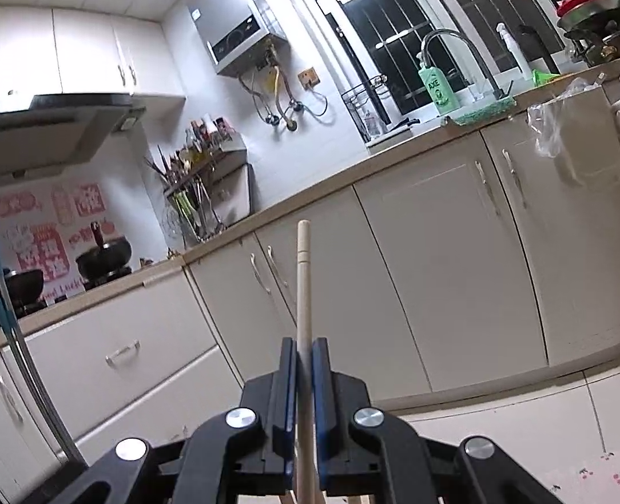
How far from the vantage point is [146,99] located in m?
1.601

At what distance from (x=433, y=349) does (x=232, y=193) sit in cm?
121.3

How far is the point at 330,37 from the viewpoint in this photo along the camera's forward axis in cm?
150.9

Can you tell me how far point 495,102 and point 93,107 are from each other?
1.493m

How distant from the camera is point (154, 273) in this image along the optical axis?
1265 millimetres

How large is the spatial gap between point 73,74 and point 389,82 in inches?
58.79

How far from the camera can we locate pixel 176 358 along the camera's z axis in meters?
1.208

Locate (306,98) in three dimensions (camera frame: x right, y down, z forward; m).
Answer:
(-0.013, -0.739, 1.583)

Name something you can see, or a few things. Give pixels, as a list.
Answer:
- single pale chopstick (303,281)

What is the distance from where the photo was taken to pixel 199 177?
5.800 feet

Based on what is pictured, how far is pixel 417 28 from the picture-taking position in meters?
1.401

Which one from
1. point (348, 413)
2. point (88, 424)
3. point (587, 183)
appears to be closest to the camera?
point (348, 413)

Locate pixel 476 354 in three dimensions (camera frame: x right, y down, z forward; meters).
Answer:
(0.480, 0.292, 0.902)

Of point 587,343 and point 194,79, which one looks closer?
point 587,343

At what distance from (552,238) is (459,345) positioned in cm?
40.3

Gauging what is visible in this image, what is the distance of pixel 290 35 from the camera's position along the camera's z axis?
152.3 centimetres

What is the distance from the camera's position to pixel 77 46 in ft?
4.057

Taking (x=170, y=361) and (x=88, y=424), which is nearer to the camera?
(x=88, y=424)
